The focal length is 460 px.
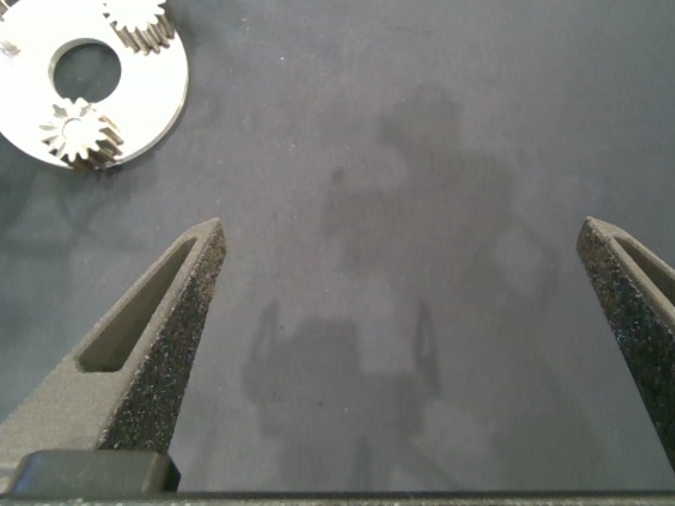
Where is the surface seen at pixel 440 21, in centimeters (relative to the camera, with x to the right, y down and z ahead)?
(8.0, -17.9, 34.8)

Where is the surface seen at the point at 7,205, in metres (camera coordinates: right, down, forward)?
(-0.225, -0.032, 0.322)

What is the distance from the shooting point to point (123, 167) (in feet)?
1.075

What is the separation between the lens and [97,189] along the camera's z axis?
32.5 cm

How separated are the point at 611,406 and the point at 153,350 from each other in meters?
0.341

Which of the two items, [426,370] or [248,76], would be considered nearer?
[426,370]

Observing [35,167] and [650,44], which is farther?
[650,44]

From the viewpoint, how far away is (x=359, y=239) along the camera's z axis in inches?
12.85

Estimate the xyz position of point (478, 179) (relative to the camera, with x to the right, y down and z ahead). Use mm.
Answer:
(105, -55, 334)

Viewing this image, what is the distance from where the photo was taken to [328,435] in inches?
12.17

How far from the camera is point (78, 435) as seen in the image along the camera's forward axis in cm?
6.7

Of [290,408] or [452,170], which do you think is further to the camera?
[452,170]

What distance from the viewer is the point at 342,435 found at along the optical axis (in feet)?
1.015

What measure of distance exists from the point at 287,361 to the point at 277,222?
0.318 ft

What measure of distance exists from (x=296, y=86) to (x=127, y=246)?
166 mm

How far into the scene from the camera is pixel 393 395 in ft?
1.028

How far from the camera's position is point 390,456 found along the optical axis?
1.012ft

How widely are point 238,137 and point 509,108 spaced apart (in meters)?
0.205

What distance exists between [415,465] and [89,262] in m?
0.263

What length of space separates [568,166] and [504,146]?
5.2 cm

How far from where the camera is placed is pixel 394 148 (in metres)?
0.335
